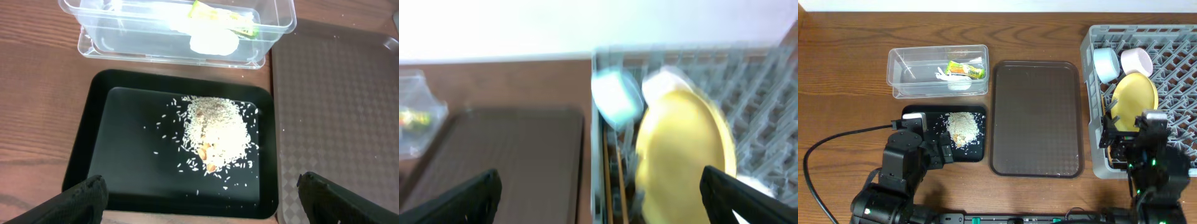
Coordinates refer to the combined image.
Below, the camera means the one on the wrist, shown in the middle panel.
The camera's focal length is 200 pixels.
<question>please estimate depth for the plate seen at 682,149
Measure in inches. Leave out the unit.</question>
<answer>10.7</answer>
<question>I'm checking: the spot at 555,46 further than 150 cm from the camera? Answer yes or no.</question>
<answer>No</answer>
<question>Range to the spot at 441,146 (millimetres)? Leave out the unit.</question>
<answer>407</answer>
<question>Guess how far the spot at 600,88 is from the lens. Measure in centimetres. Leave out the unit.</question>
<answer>35.1</answer>
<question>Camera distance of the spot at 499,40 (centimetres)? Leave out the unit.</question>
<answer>57.4</answer>
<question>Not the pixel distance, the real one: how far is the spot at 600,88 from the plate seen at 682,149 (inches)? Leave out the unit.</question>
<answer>6.4</answer>
